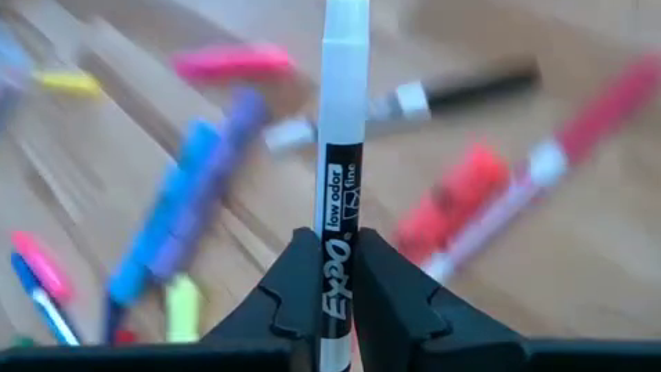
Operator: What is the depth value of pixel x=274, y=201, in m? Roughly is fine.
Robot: 0.24
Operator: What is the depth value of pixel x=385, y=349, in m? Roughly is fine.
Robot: 0.07
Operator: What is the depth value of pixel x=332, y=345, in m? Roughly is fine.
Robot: 0.10
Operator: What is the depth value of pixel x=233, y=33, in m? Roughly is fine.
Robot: 0.28
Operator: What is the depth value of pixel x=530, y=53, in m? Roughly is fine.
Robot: 0.20
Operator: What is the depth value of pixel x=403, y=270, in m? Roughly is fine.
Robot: 0.08
